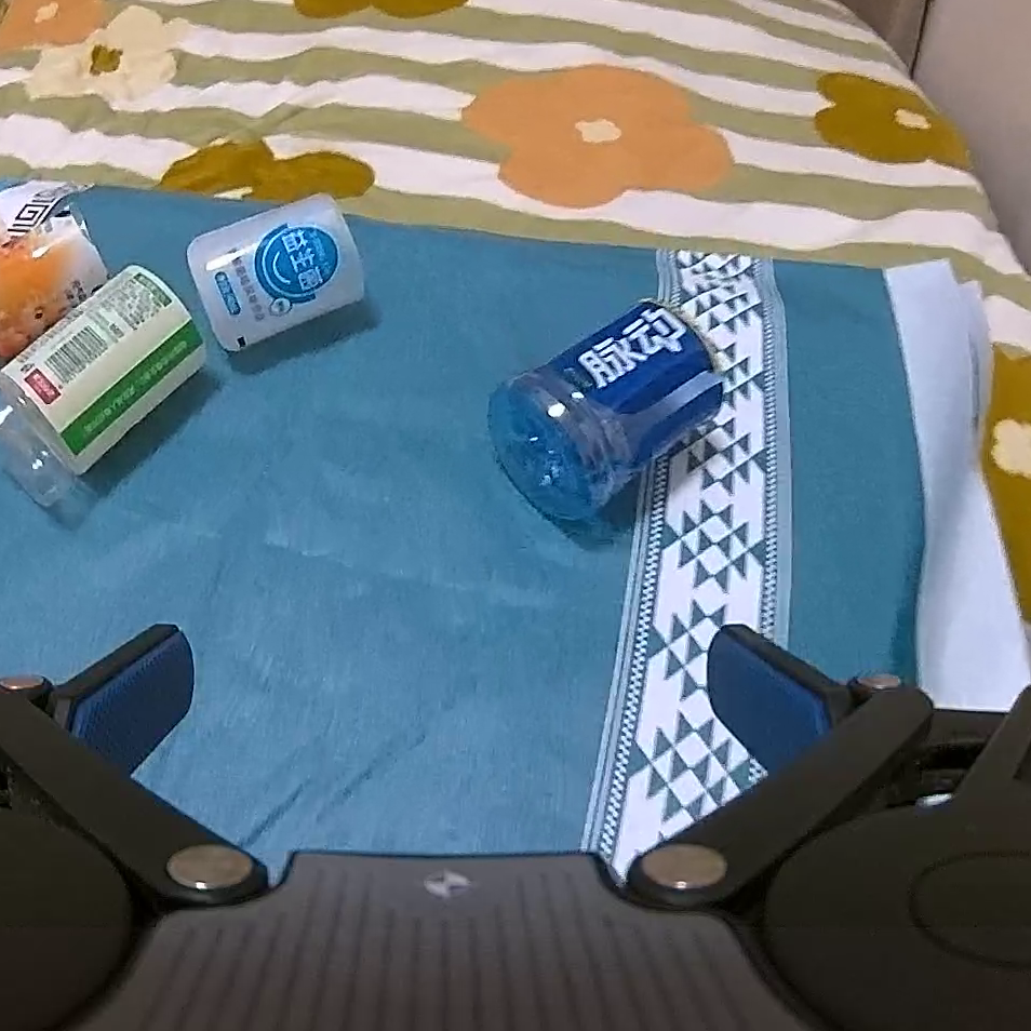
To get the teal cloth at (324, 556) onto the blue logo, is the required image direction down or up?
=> up
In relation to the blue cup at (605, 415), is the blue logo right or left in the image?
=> left
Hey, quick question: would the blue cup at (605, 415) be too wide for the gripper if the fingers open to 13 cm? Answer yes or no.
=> no
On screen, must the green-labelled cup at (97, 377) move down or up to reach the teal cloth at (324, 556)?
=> down
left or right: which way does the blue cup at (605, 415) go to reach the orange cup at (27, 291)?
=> left
